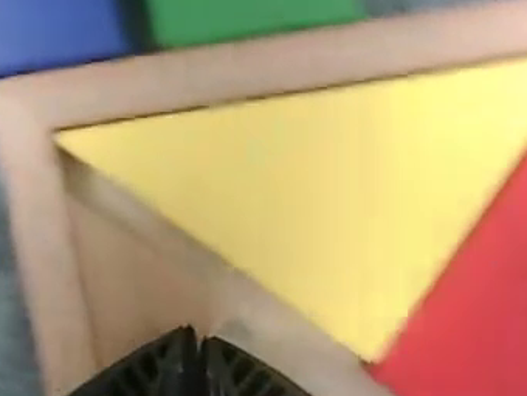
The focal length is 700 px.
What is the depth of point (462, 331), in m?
0.13
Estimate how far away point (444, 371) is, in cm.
13.4
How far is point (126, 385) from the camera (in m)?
0.11
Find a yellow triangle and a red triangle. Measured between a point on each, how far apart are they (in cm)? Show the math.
Yellow triangle: at (343, 194), depth: about 13.1 cm
Red triangle: at (515, 354), depth: about 13.6 cm
Difference in the image plane: about 4.6 cm
Depth difference = 13.6 - 13.1 = 0.5 cm
Total distance = sqrt(difference in the image plane^2 + depth difference^2) = sqrt(4.6^2 + 0.5^2) = 4.6 cm
